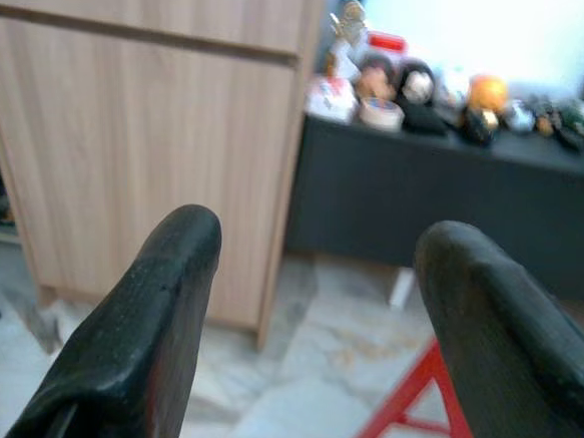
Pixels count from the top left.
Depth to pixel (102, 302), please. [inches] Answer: Somewhere near 2.6 inches.
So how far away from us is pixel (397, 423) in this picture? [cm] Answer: Estimated at 70.0 centimeters.
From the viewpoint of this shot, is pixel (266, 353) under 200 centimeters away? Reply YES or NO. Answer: YES
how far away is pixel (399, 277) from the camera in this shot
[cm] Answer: Close to 115.7 centimeters.
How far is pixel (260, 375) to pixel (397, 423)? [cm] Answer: Roughly 35.9 centimeters in a straight line.
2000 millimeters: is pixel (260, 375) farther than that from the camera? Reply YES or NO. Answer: NO
